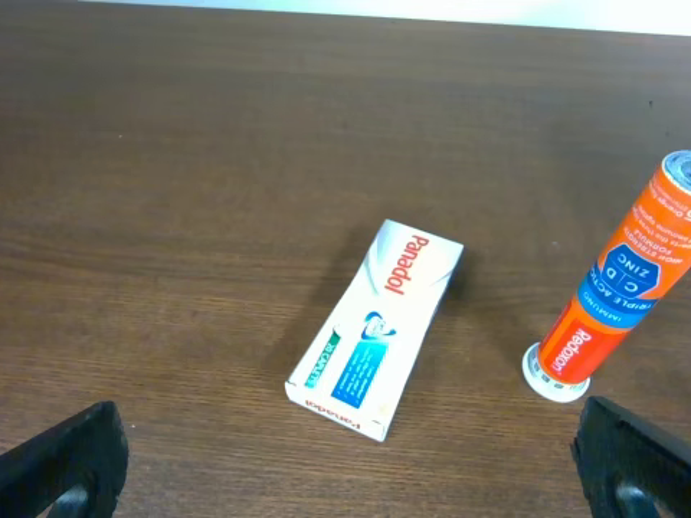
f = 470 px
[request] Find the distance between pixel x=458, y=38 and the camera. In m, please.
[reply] 0.526 m.
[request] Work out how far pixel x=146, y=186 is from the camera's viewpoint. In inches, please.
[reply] 13.7 in.
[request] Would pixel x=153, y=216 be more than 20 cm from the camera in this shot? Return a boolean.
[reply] True
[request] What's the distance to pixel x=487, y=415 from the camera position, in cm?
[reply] 23.4 cm.
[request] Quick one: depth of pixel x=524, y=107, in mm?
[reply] 430 mm.
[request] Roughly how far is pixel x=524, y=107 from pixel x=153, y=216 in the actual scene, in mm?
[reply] 337 mm.
